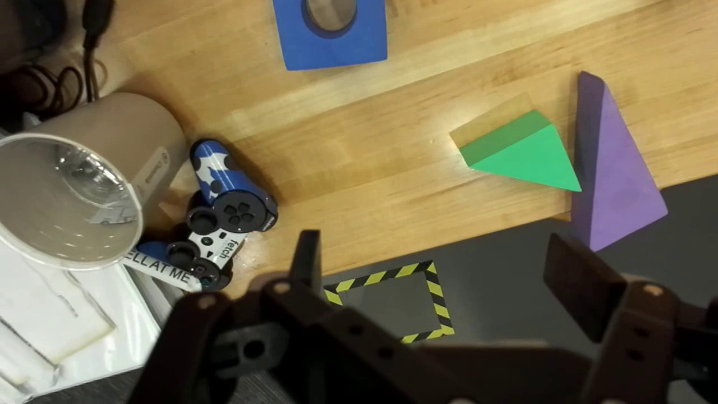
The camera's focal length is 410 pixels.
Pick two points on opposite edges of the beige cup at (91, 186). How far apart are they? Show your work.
Real span ≈ 10.1 cm
Endpoints: (62, 114), (121, 258)
Apparent span = √((121 - 62)² + (258 - 114)²) = 156 px
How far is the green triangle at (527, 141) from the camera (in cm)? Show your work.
Real span ≈ 5.9 cm
Endpoints: (519, 178), (534, 111)
Apparent span = √((534 - 519)² + (178 - 111)²) = 69 px
Distance = focal length · real span / apparent span = 410 · 5.9 / 69 = 35.1 cm
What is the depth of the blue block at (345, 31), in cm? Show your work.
Real span ≈ 7.5 cm
Endpoints: (279, 35), (385, 29)
Apparent span = √((385 - 279)² + (35 - 29)²) = 106 px
Distance = focal length · real span / apparent span = 410 · 7.5 / 106 = 29.0 cm
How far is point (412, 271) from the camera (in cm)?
173.2
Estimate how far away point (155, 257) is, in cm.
37.4
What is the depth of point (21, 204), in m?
0.28
